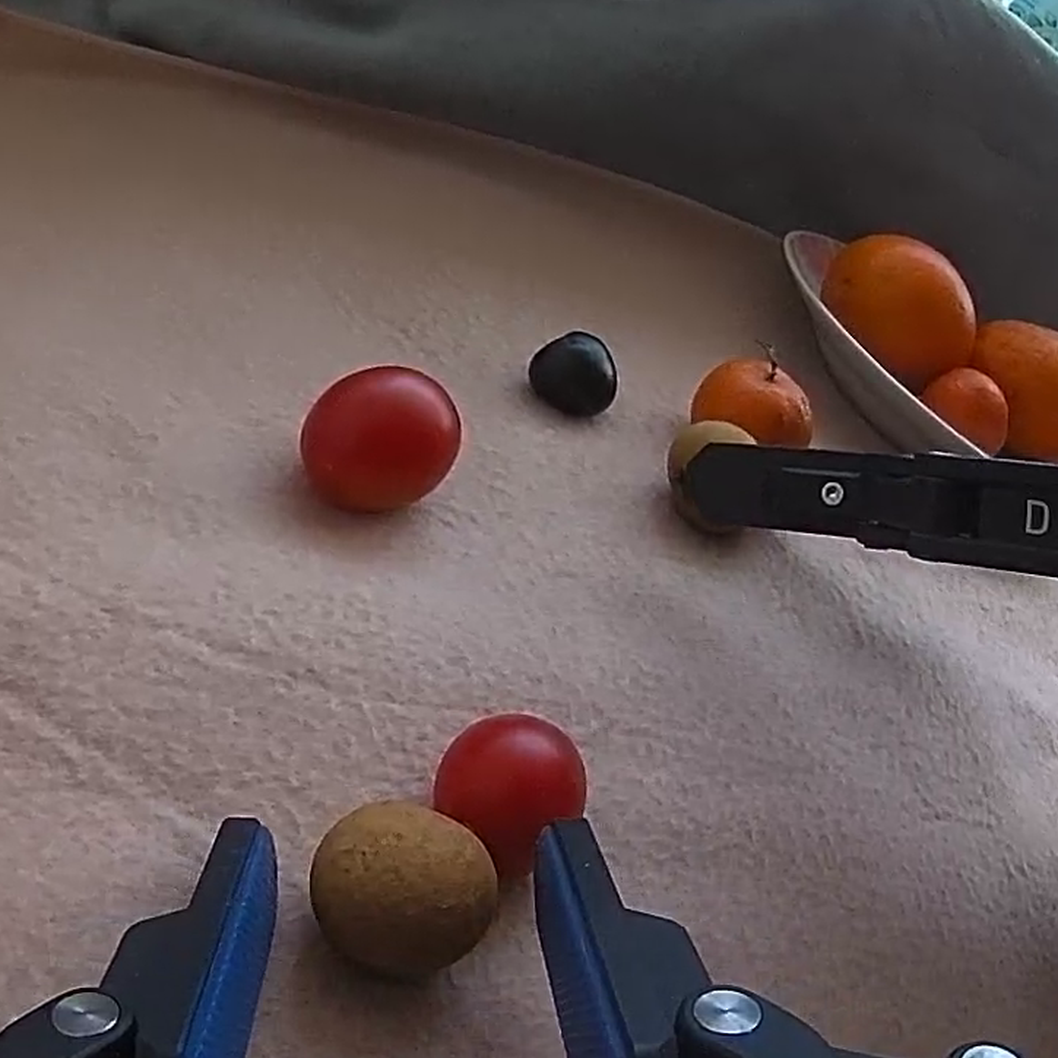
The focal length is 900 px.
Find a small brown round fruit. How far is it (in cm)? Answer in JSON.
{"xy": [404, 883], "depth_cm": 11.1}
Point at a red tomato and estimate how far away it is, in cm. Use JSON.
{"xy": [379, 434], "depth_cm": 17.5}
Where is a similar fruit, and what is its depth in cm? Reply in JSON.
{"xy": [890, 290], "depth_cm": 29.3}
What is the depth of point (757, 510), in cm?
19.0
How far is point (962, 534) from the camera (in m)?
0.135
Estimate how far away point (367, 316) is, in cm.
23.7
